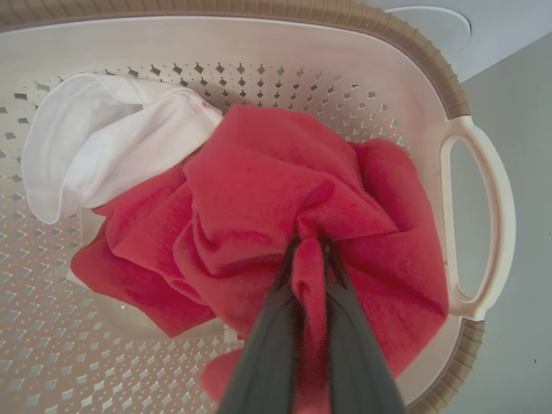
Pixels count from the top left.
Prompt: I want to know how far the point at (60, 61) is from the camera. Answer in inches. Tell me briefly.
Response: Along the camera's viewing axis, the point at (60, 61) is 7.2 in out.

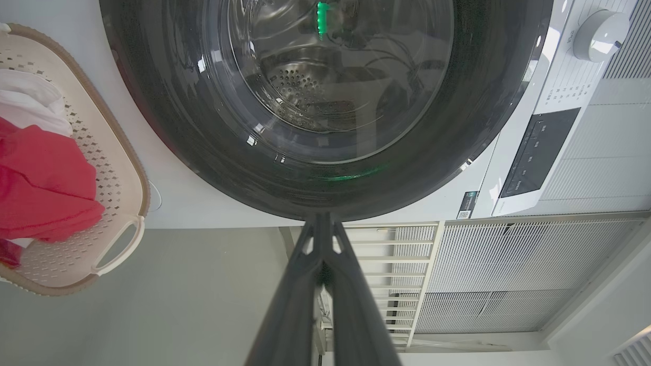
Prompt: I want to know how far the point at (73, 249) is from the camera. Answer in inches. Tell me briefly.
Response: Along the camera's viewing axis, the point at (73, 249) is 13.9 in out.

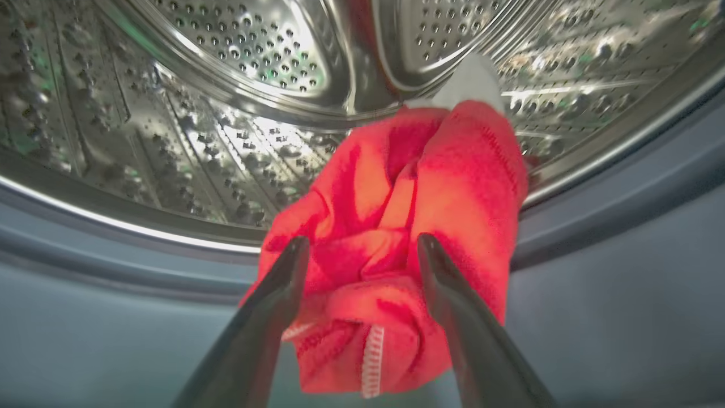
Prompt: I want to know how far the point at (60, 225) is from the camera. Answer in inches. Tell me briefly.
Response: Along the camera's viewing axis, the point at (60, 225) is 5.5 in out.

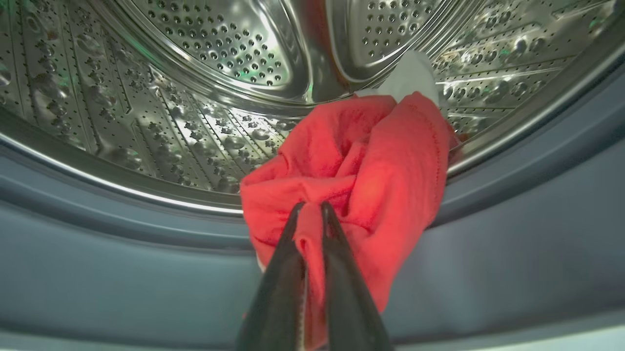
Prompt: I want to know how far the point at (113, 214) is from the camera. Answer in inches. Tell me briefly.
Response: Along the camera's viewing axis, the point at (113, 214) is 5.8 in out.

